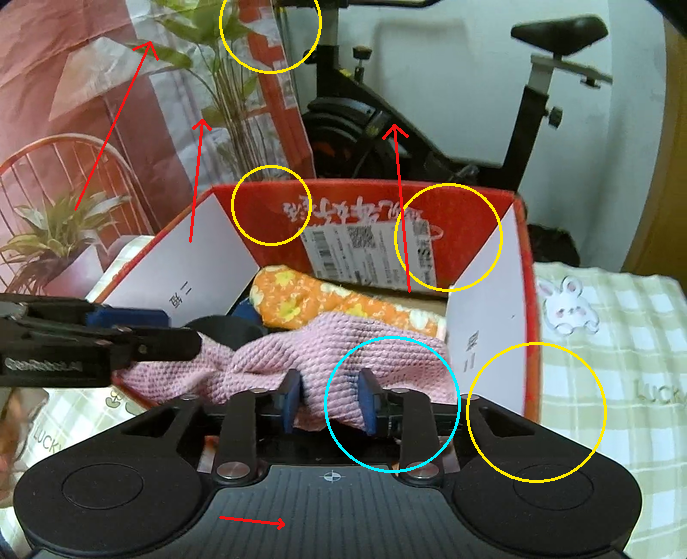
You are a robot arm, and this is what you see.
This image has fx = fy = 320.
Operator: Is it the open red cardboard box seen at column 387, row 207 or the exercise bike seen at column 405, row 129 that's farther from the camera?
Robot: The exercise bike.
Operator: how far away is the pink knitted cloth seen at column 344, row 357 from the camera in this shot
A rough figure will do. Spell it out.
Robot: Fourteen centimetres.
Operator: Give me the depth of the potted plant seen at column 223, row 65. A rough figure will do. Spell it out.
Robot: Fifty-eight centimetres.
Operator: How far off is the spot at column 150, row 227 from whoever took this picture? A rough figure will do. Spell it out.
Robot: Sixty-two centimetres.
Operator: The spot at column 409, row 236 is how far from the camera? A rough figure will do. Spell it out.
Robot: Twenty-eight centimetres.
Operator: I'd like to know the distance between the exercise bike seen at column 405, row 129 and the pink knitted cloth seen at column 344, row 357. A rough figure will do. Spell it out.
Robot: Eighty-six centimetres.
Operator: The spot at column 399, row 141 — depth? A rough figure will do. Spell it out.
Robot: Eighty-four centimetres.
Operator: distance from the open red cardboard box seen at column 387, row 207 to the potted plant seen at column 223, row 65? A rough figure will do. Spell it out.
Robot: Sixty-five centimetres.
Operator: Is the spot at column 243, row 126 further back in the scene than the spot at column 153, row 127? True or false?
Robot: True.
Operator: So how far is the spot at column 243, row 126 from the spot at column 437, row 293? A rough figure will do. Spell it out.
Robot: Sixty-seven centimetres.
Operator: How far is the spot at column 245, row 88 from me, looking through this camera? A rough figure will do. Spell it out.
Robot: Sixty-six centimetres.
